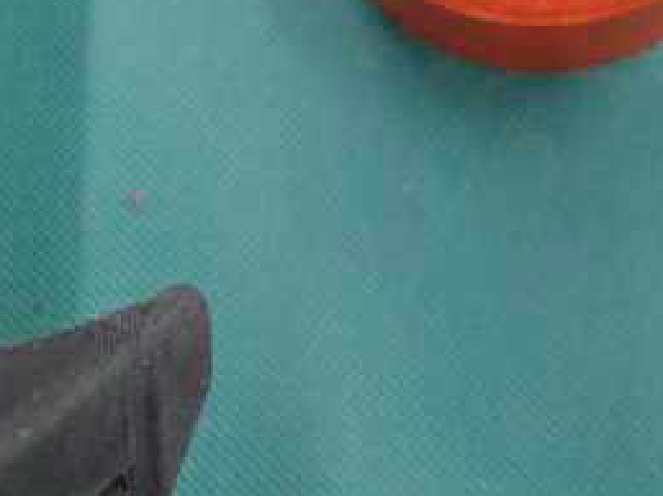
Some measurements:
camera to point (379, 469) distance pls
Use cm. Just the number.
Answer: 24.1
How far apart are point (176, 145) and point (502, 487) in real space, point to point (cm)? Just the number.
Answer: 7.5
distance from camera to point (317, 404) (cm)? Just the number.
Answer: 24.5
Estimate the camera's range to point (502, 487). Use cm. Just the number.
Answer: 23.8
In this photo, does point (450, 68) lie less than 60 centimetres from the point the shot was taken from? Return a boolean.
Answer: true
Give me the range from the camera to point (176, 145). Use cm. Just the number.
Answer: 26.0
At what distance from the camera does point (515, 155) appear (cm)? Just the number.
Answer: 25.3
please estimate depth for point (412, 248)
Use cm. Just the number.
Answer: 25.1
